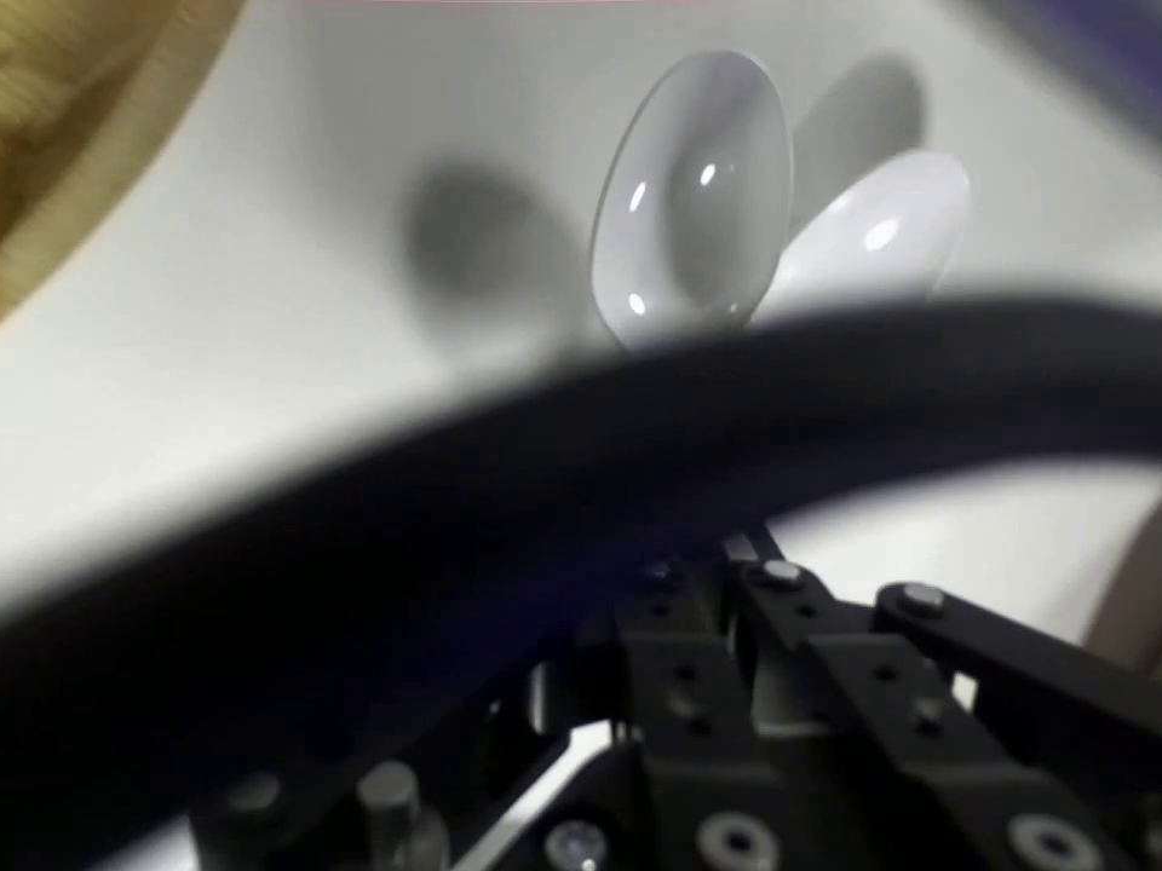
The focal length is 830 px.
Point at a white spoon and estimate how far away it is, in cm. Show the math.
Pixel: (697, 189)
Opposite edges: (680, 338), (705, 54)
Size in the image = sqrt((705 - 680)^2 + (338 - 54)^2) = 285 px
True size ≈ 5.6 cm
Distance from the camera = focal length * true size / size in the image = 830 * 5.6 / 285 = 16.3 cm
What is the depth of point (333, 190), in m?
0.149
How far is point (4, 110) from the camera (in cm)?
12.3
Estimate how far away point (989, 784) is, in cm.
7.7
